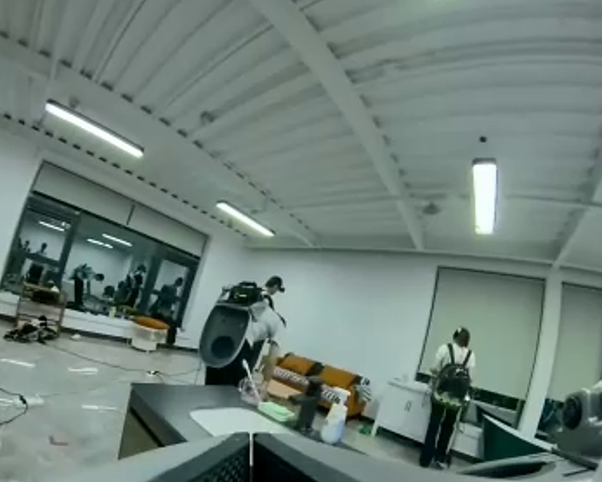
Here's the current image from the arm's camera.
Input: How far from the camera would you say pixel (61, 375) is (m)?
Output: Roughly 1.57 m.
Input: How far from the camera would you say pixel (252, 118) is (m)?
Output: Roughly 2.48 m.
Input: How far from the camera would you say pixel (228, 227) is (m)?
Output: Roughly 5.59 m.
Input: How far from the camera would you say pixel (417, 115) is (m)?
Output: Roughly 2.05 m.
